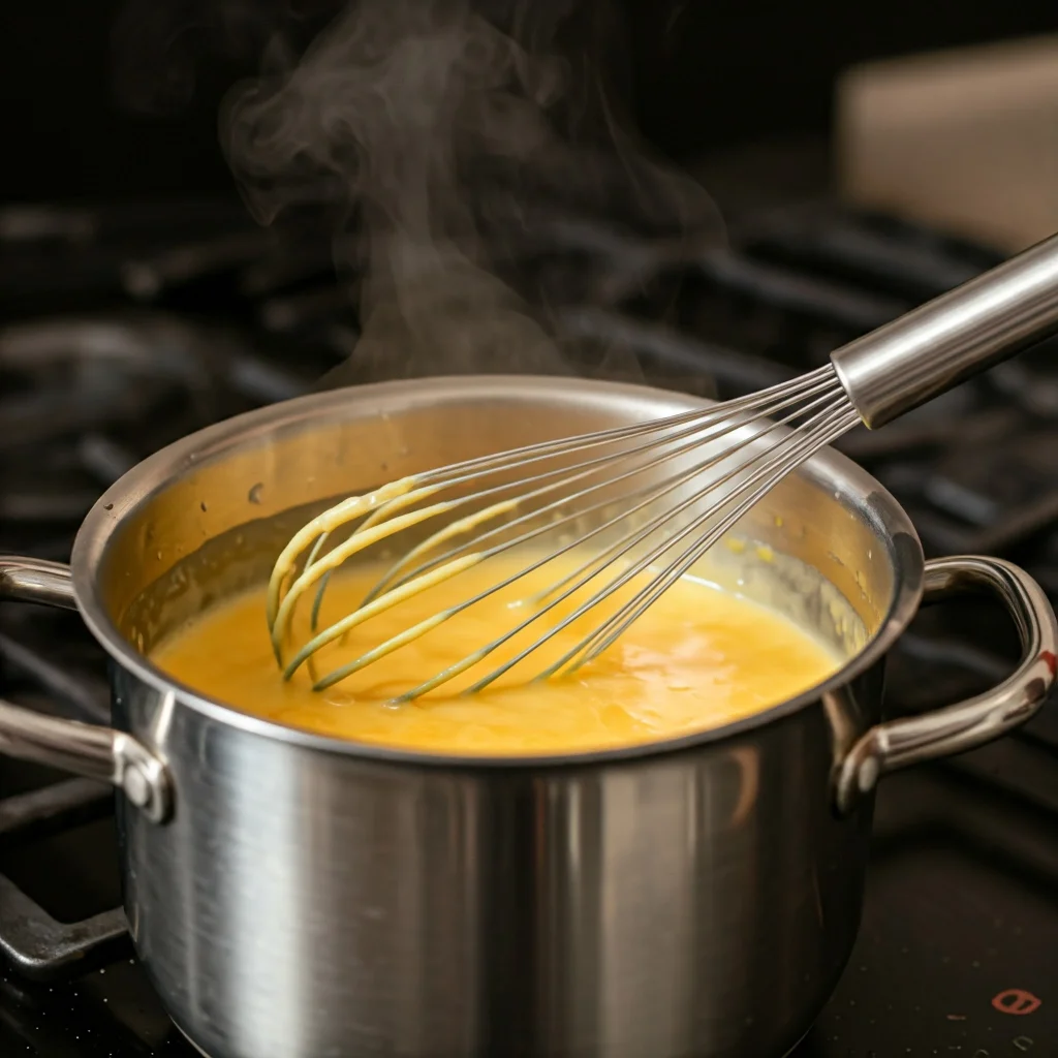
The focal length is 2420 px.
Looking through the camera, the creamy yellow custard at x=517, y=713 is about 56.3 cm away.
